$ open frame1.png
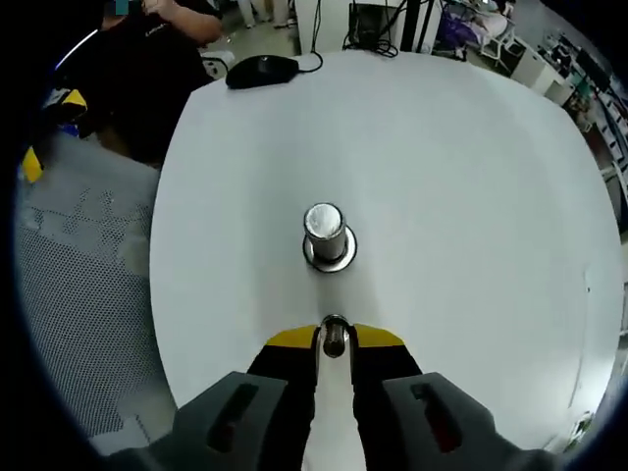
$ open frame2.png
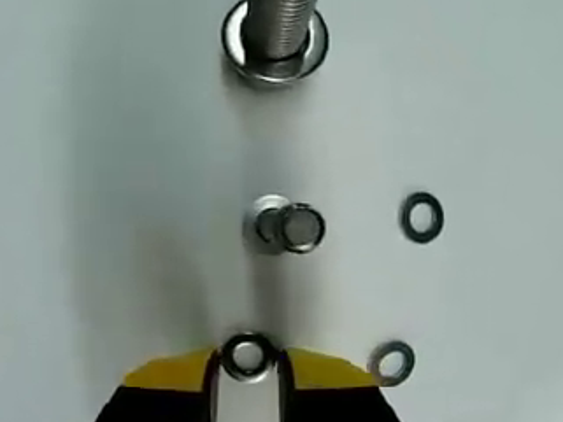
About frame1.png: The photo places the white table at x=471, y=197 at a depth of 16 centimetres.
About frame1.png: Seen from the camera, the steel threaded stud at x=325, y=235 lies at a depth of 9 centimetres.
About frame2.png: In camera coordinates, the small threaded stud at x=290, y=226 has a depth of 7 centimetres.
